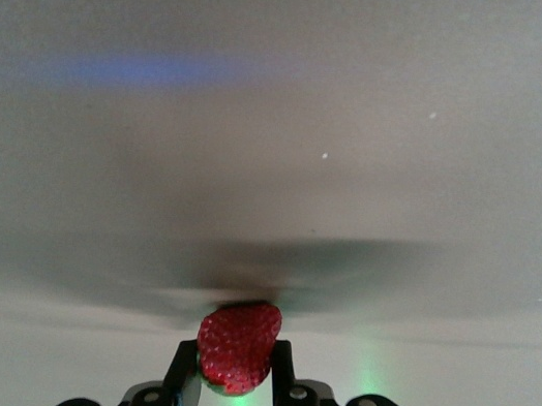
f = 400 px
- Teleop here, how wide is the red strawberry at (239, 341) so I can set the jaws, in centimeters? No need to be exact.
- Probably around 3 cm.
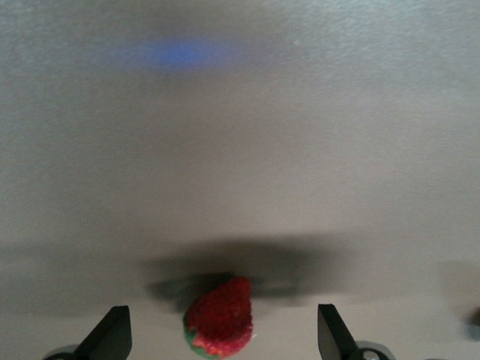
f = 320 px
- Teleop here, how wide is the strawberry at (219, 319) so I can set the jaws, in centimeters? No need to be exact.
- Probably around 3 cm.
